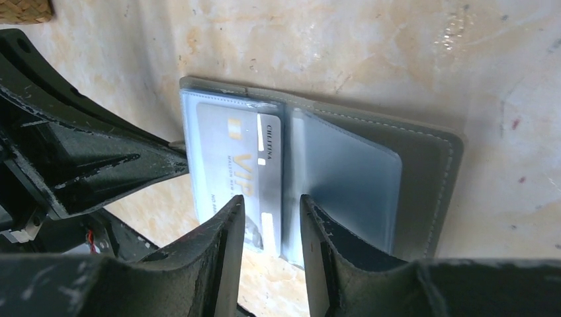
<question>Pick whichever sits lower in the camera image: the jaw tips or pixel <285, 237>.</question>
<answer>pixel <285, 237></answer>
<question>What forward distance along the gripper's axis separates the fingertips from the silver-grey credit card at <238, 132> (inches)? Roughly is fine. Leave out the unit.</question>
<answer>1</answer>
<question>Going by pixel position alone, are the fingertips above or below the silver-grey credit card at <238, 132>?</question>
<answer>below</answer>
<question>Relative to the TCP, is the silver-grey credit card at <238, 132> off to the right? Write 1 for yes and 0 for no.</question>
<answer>0</answer>
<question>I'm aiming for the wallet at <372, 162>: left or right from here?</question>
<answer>right</answer>
